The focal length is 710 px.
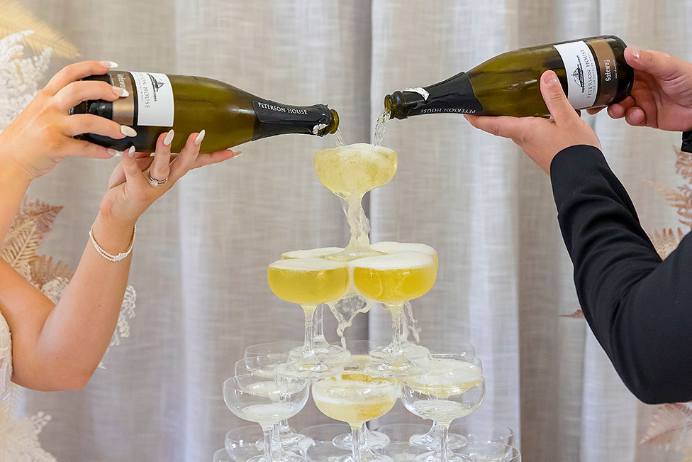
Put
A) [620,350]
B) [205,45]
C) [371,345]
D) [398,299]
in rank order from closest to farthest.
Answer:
1. [620,350]
2. [398,299]
3. [371,345]
4. [205,45]

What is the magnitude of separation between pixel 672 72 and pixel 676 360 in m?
0.52

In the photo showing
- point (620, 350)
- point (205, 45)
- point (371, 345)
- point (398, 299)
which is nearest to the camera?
point (620, 350)

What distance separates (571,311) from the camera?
146 centimetres

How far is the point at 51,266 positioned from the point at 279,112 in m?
0.77

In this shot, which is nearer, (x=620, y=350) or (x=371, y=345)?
(x=620, y=350)

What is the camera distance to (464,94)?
40.1 inches

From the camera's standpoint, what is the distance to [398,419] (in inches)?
57.8

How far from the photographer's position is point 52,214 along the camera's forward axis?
1499mm

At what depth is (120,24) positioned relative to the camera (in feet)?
4.91

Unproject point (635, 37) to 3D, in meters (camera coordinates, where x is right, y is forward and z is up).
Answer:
(0.55, 1.33, 0.37)

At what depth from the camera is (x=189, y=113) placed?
3.13ft

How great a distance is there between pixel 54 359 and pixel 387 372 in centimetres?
61

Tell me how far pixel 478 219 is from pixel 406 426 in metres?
0.50

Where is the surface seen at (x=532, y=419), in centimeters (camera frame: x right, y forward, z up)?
(40, 153, -41)

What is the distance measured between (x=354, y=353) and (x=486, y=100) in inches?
16.3

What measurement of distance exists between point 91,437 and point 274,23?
3.21ft

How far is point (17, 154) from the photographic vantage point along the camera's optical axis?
0.86 meters

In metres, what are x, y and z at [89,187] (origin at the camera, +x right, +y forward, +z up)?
(-0.55, 1.53, 0.09)

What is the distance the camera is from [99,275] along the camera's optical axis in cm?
113

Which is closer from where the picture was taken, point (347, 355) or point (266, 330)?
point (347, 355)

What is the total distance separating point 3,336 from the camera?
116 centimetres

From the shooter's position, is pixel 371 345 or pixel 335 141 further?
pixel 335 141
